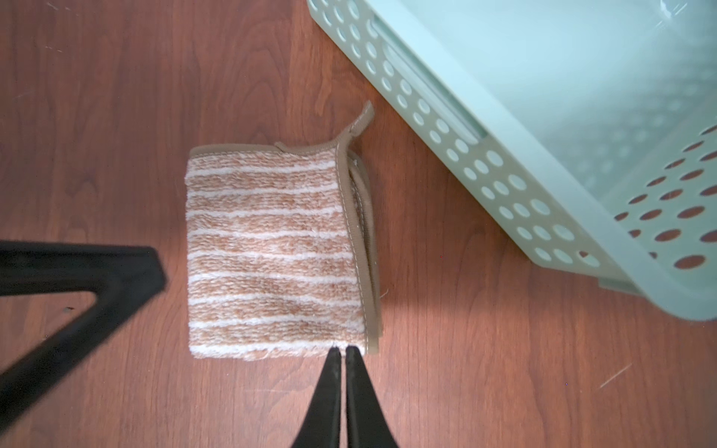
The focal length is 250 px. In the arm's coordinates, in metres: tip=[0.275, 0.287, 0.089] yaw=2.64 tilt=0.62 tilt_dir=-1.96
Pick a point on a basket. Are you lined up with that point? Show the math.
Basket: at (446, 155)
Spot straight below the gripper: (359, 327)
Gap right in the picture ≈ 0.053 m
Gap up in the picture ≈ 0.096 m
Picture right, in the arm's axes = (cos(yaw), sin(yaw)) = (cos(2.64), sin(2.64)) = (-0.877, 0.481)
Picture up, in the arm's axes = (-sin(yaw), cos(yaw)) = (-0.481, -0.877)
Move = gap right × picture right + gap up × picture up = 0.053 × (-0.877, 0.481) + 0.096 × (-0.481, -0.877) = (-0.093, -0.059) m
New position = tip + move = (0.275, 0.287) + (-0.093, -0.059) = (0.182, 0.228) m
Distance to move = √((-0.093)² + (-0.059)²) = 0.110 m
Lined up (within 0.02 m)? 0.110 ≥ 0.02, so no
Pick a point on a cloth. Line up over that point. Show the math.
Cloth: at (278, 252)
Spot straight below the gripper: (359, 327)
Gap right in the picture ≈ -0.052 m
Gap up in the picture ≈ 0.042 m
Picture right, in the arm's axes = (cos(yaw), sin(yaw)) = (cos(2.64), sin(2.64)) = (-0.877, 0.481)
Picture up, in the arm's axes = (-sin(yaw), cos(yaw)) = (-0.481, -0.877)
Move = gap right × picture right + gap up × picture up = -0.052 × (-0.877, 0.481) + 0.042 × (-0.481, -0.877) = (0.025, -0.062) m
New position = tip + move = (0.275, 0.287) + (0.025, -0.062) = (0.300, 0.225) m
Distance to move = √(0.025² + (-0.062)²) = 0.067 m
Lined up before moving (within 0.02 m)? 0.067 ≥ 0.02, so no
